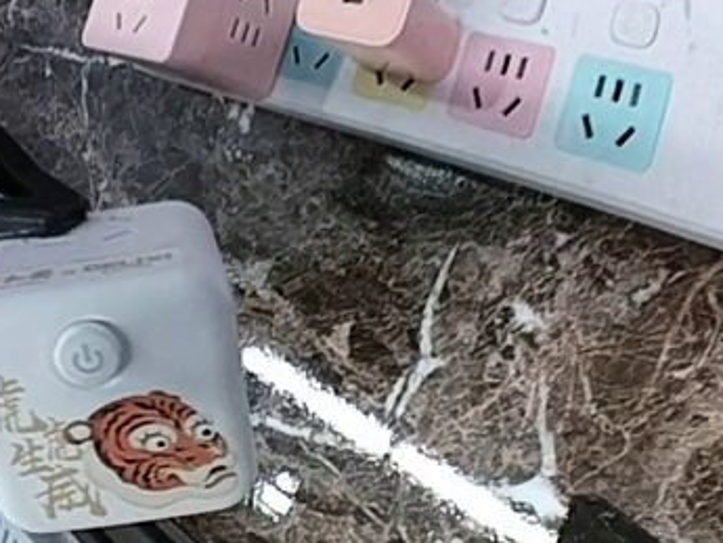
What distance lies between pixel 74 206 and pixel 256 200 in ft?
0.573

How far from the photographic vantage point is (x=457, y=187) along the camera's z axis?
0.280m

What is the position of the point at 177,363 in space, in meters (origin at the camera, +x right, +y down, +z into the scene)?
(-0.034, 0.018, 0.131)

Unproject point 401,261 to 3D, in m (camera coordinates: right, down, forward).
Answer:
(0.016, -0.004, 0.289)

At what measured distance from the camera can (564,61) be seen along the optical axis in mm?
230

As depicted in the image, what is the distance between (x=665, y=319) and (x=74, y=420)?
19.4cm

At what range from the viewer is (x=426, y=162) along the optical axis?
28.7 centimetres

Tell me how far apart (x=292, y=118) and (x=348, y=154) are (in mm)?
36

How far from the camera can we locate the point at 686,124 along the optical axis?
0.686ft

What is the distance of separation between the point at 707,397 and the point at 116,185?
30.8cm

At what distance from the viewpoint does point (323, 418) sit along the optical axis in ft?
0.986

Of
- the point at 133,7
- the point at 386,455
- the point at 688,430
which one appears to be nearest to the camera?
the point at 688,430

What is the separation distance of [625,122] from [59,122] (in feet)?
1.098

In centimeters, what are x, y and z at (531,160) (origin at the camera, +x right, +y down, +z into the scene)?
(5.7, -3.6, 23.4)

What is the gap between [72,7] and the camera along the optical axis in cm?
41.6

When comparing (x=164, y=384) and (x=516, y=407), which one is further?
(x=516, y=407)

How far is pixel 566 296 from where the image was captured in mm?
256

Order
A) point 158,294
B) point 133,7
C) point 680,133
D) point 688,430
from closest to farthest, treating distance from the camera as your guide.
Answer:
point 158,294 → point 680,133 → point 688,430 → point 133,7

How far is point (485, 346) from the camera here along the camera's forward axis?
0.886 feet

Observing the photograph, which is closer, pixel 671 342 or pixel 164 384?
pixel 164 384

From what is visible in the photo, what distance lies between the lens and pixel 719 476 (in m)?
0.223

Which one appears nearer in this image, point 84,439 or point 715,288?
point 84,439

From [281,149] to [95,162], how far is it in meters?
0.133
